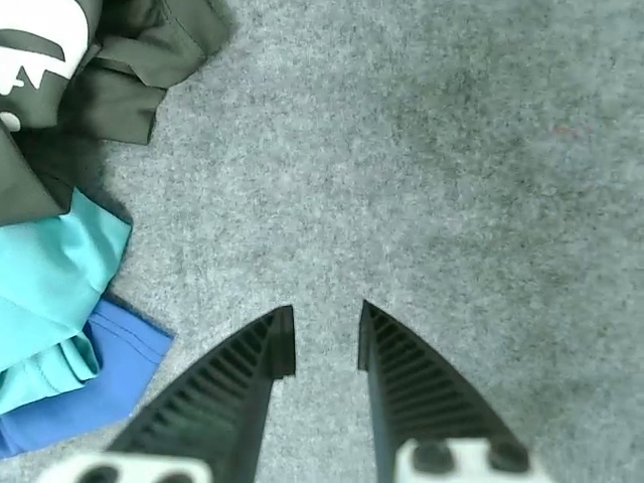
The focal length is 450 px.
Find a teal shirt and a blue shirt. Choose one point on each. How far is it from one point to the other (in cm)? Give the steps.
Teal shirt: pixel (54, 292), depth: about 21.7 cm
Blue shirt: pixel (69, 403), depth: about 24.6 cm
Difference in the image plane: about 6.4 cm
Depth difference = 24.6 - 21.7 = 2.9 cm
Straight-line distance = sqrt(difference in the image plane^2 + depth difference^2) = sqrt(6.4^2 + 2.9^2) = 7.0 cm
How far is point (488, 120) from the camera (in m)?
0.223
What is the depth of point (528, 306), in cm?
23.9
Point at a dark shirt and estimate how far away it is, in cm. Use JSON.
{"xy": [121, 60], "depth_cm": 20.1}
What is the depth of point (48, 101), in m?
0.190
